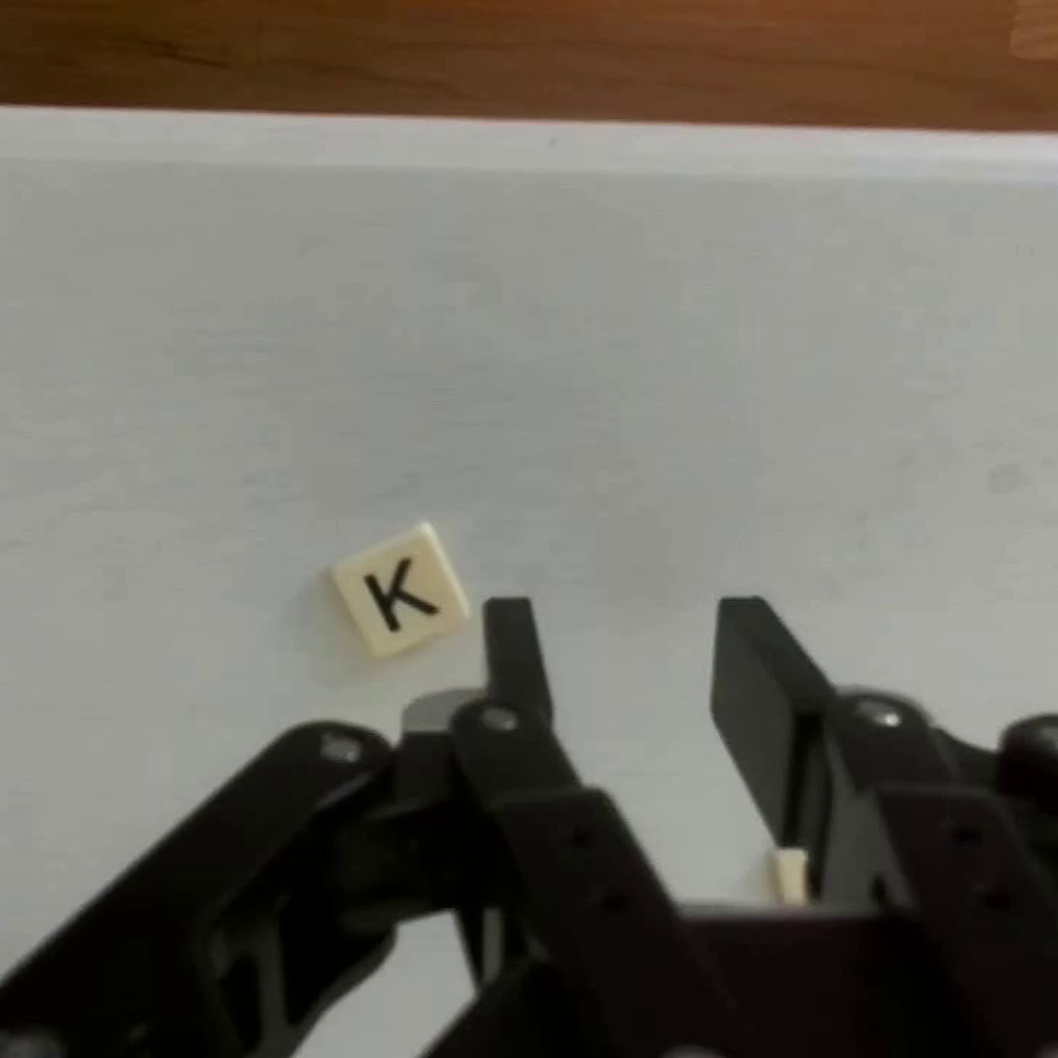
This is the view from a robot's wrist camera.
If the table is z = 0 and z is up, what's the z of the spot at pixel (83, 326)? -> 0.000 metres
